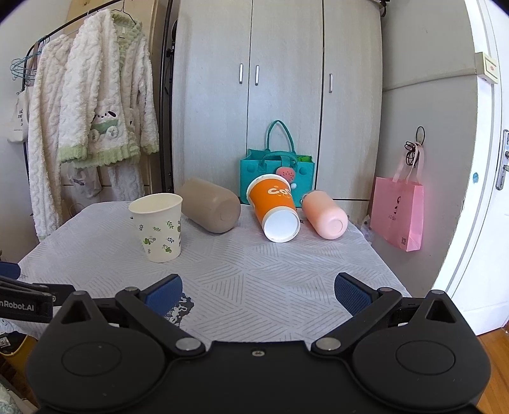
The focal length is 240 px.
The true width of the pink cup seen at (329,220) is 0.054 m.
The orange cup seen at (269,193) has a width of 0.064 m.
Of the two, the wardrobe seen at (251,63) and the grey patterned cloth seen at (251,288), the one nearest the camera is the grey patterned cloth.
The real-world distance between the pink bag seen at (398,200) and the grey patterned cloth seen at (251,288) is approximately 0.841 m.
Of the pink bag and the pink cup seen at (329,220), the lower depth value goes to the pink cup.
The distance from the camera to the orange cup seen at (269,193) is 0.401 m.
